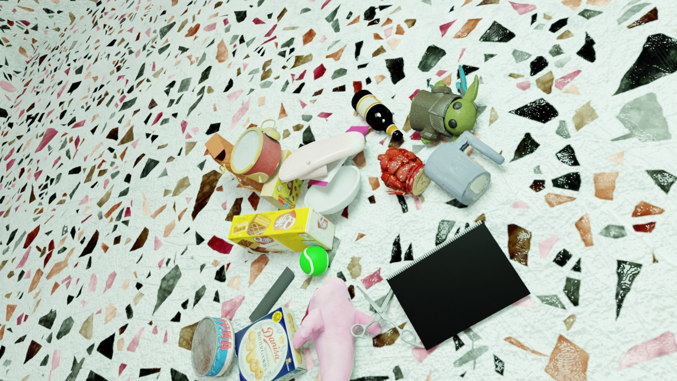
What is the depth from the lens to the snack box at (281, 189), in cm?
120.6
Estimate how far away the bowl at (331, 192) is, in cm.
111.8
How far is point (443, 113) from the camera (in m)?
1.002
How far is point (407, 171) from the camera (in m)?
0.985
